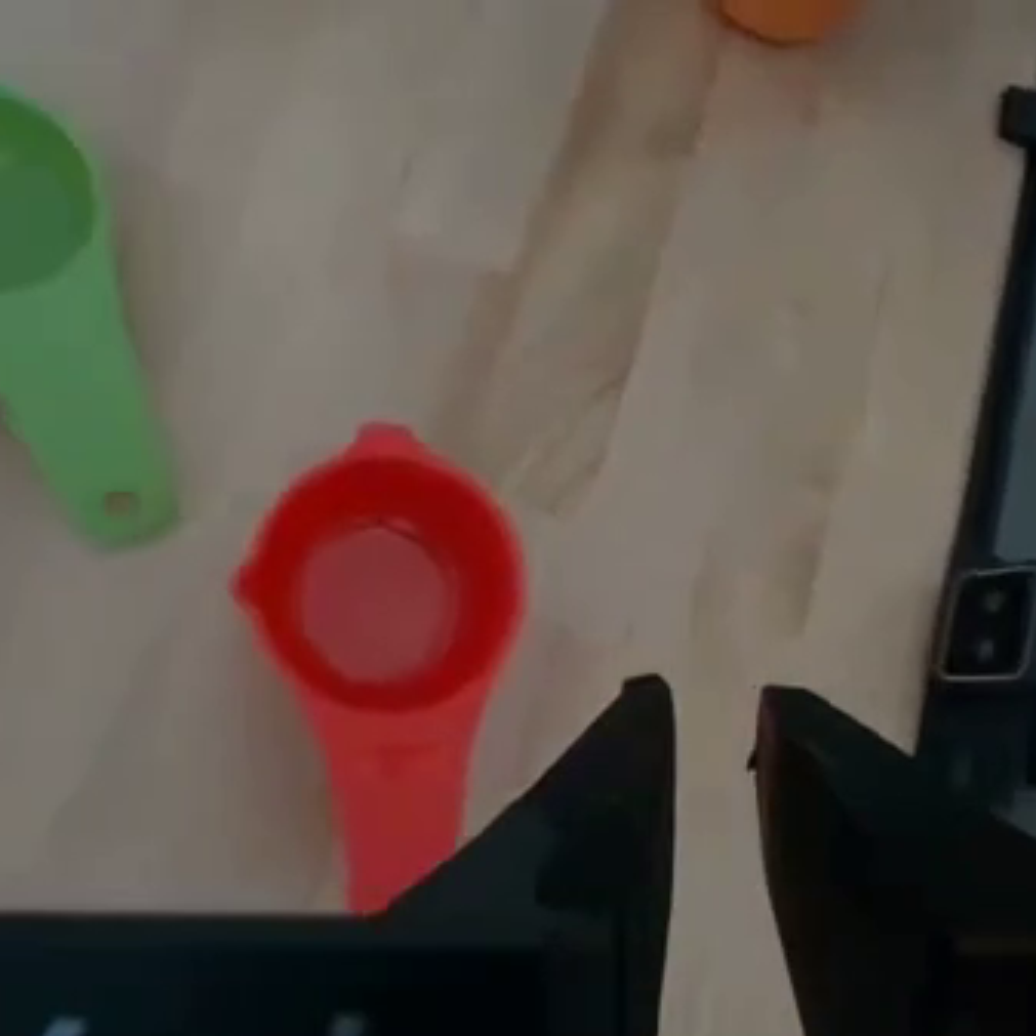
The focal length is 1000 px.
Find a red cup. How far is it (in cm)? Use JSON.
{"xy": [382, 570], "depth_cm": 31.6}
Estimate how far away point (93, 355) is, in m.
0.280
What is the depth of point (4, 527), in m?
0.286
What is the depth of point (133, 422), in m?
0.287
